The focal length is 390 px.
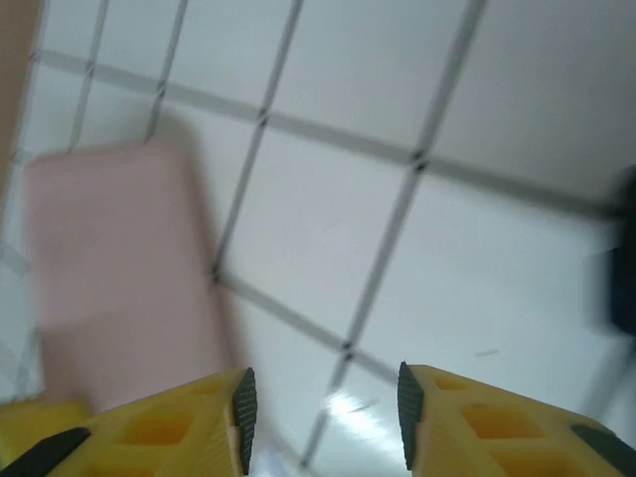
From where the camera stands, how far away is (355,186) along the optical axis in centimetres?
19.8

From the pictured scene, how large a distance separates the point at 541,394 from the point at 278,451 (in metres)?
0.14

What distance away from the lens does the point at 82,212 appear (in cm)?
21.9

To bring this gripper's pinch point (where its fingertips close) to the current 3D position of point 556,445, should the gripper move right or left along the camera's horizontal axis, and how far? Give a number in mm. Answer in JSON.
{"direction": "right", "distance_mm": 33}

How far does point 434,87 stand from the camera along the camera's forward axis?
0.18 m

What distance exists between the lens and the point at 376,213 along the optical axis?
0.19 metres

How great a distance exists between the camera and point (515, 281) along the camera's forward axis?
16.0cm

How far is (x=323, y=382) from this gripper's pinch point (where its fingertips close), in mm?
119

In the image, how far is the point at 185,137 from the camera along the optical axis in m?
0.26

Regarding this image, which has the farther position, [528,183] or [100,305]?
[100,305]

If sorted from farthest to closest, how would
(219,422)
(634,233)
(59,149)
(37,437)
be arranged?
(59,149) → (37,437) → (634,233) → (219,422)

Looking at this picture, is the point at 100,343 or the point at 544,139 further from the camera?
the point at 100,343

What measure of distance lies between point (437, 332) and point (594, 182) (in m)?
0.09

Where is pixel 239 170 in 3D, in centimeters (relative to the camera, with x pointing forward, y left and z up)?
(23.7, 4.7, 4.4)

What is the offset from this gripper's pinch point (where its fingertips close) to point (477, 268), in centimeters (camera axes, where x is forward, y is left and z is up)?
(7.5, -6.7, 2.3)

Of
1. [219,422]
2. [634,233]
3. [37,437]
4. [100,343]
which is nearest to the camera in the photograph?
[219,422]

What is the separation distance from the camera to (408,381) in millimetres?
86

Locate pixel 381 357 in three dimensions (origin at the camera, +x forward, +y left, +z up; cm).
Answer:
(19.0, -3.1, -5.5)

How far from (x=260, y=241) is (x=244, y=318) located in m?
0.05

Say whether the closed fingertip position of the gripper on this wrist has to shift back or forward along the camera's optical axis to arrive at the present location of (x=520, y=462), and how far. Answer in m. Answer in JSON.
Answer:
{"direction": "back", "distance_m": 0.036}

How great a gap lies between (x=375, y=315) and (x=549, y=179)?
9.5cm

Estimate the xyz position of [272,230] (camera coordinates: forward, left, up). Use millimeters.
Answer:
(224, 26, 7)

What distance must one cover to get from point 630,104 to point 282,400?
20.7cm

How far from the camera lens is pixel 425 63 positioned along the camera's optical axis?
181 mm

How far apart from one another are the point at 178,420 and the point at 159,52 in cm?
28.3

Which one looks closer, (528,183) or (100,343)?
(528,183)

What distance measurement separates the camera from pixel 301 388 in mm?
213
